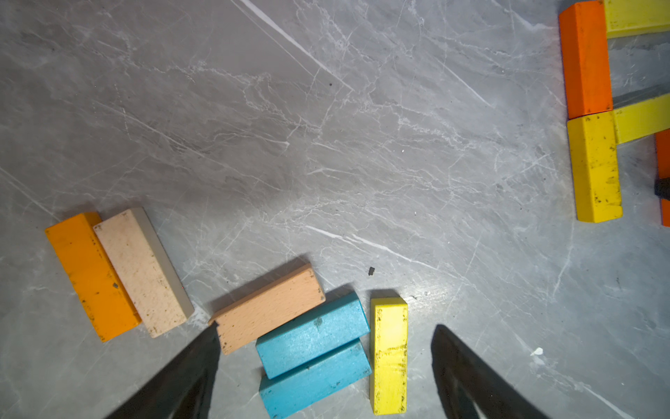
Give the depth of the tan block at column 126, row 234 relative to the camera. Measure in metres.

0.171 m

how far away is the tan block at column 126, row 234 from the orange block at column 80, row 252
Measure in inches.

1.3 in

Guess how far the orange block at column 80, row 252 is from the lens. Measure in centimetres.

16.8 cm

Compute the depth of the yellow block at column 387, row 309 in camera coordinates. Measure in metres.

0.195 m

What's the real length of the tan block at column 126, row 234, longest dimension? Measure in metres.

0.088 m

